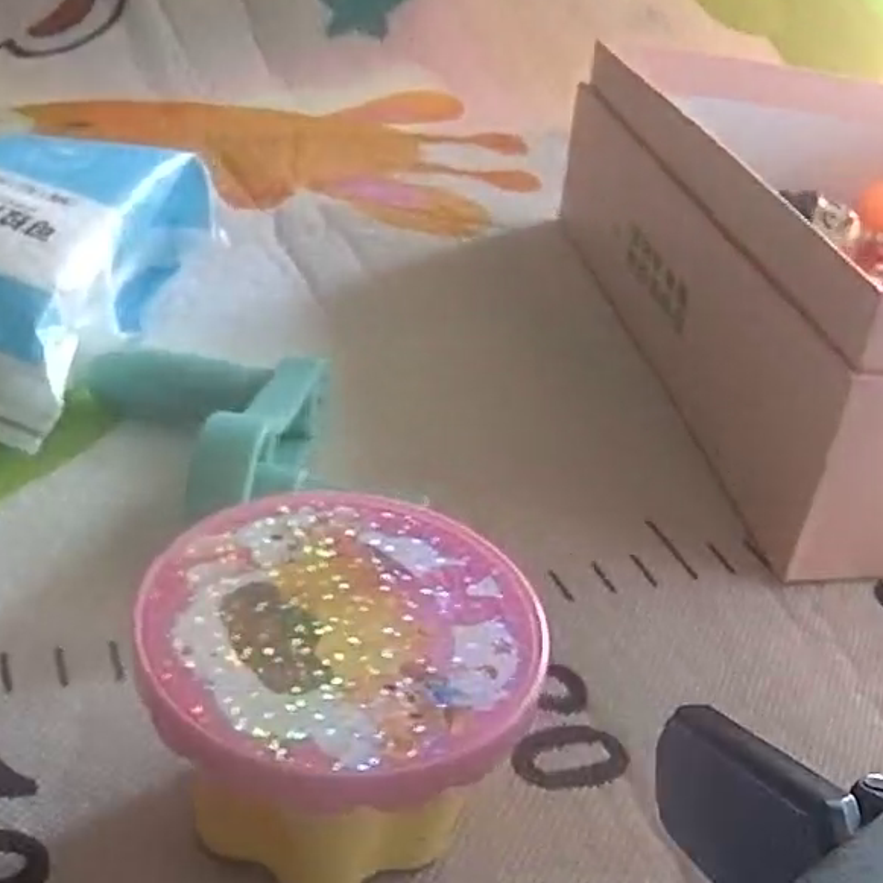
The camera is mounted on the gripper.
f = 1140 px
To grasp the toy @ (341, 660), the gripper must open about 0.049 m.
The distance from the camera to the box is 0.209 m.
